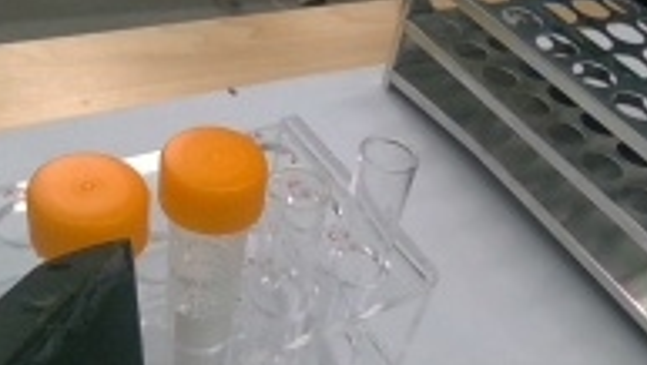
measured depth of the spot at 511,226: 34 cm
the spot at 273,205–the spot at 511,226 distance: 16 cm
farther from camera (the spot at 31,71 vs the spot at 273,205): the spot at 31,71
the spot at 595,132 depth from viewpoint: 31 cm
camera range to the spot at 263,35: 47 cm
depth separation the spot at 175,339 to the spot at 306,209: 4 cm
